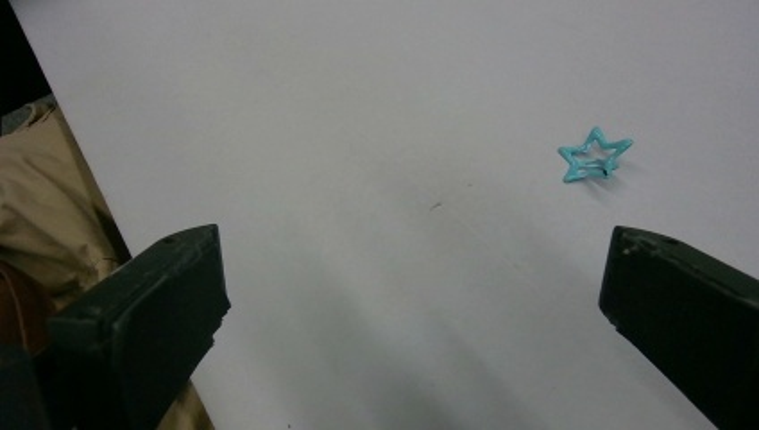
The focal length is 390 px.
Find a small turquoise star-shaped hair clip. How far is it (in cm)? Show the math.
Position in the image: (596, 167)
Endpoints: (594, 129), (598, 176)
Size in the image = √((598 − 594)² + (176 − 129)²) = 47 px
True size ≈ 2.1 cm
Depth = focal length × true size ÷ size in the image = 390 × 2.1 ÷ 47 = 17.4 cm
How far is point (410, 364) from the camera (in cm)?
14.1
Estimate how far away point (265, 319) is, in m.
0.156
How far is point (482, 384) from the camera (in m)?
0.134
